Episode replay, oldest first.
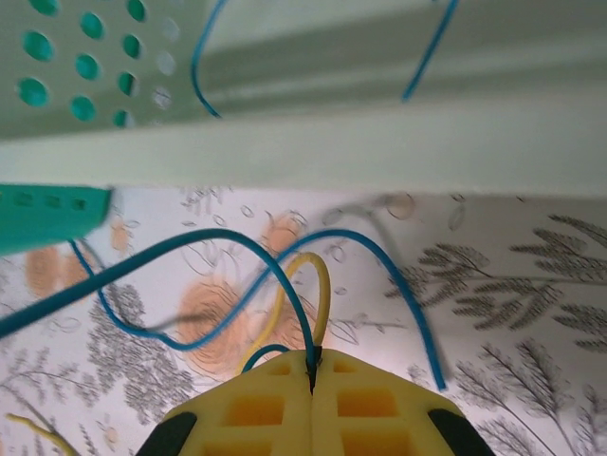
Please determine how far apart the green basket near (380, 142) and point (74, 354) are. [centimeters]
about 23.5 centimetres
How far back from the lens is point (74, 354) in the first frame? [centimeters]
about 21.2 centimetres
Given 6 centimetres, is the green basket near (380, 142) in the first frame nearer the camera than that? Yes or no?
yes
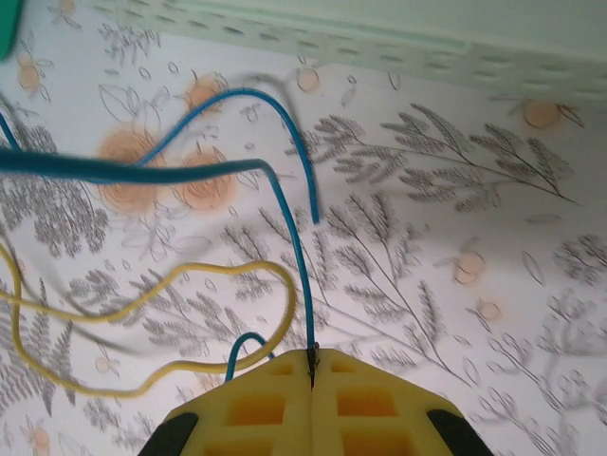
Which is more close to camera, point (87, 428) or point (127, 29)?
point (127, 29)
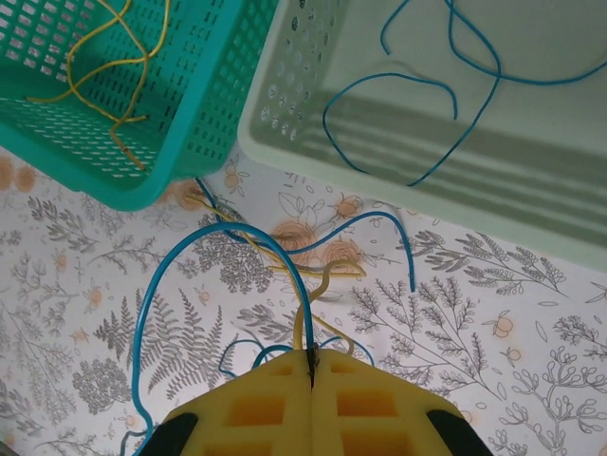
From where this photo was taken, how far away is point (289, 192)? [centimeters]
about 30.0 centimetres
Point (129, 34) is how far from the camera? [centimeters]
about 34.7 centimetres
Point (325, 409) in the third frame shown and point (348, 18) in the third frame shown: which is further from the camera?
point (348, 18) in the third frame shown
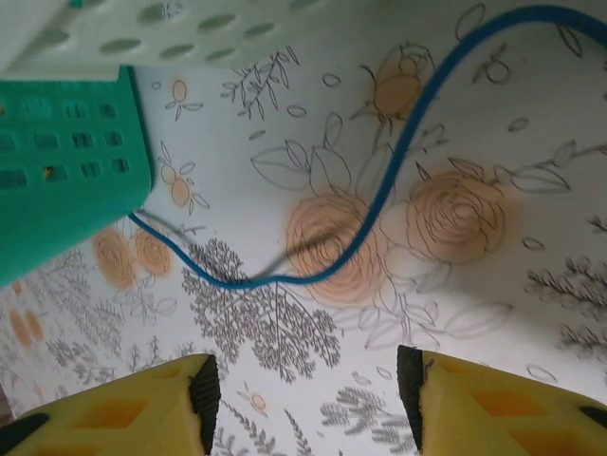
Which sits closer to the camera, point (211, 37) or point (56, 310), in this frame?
point (211, 37)
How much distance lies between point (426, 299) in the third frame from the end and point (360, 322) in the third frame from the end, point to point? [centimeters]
about 2.9 centimetres
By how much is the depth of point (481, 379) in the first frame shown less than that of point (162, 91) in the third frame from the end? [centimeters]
6.1 centimetres
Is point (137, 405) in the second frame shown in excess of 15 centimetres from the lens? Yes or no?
yes
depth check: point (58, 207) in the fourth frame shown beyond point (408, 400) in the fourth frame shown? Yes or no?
yes
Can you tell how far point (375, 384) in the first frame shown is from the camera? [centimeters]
about 7.2 centimetres
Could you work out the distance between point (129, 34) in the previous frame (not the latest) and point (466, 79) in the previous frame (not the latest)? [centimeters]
about 30.4 centimetres
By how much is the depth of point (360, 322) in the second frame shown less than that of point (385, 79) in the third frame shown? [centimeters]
11.9 centimetres
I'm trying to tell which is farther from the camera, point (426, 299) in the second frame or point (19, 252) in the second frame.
point (19, 252) in the second frame
